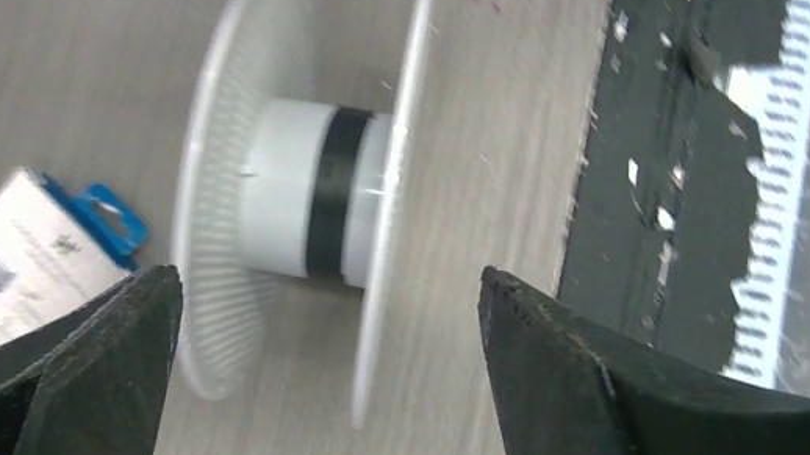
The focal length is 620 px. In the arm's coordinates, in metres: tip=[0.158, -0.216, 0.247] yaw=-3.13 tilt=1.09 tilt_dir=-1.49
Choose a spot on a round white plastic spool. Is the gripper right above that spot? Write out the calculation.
Round white plastic spool: pixel (290, 186)
Where the gripper would land: (377, 312)
Offset right in the image ≈ -0.027 m
Offset up in the image ≈ 0.045 m
Image right, in the arm's axes = (cos(yaw), sin(yaw)) = (cos(-3.13), sin(-3.13)) = (-1.000, -0.012)
Image up, in the arm's axes = (-sin(yaw), cos(yaw)) = (0.012, -1.000)
Move = offset right · image right + offset up · image up = -0.027 · (-1.000, -0.012) + 0.045 · (0.012, -1.000) = (0.028, -0.045) m
New position = tip + move = (0.158, -0.216) + (0.028, -0.045) = (0.186, -0.261) m
Distance to move = √(0.028² + (-0.045)²) = 0.053 m
Lined up (within 0.02 m)? 0.053 ≥ 0.02, so no
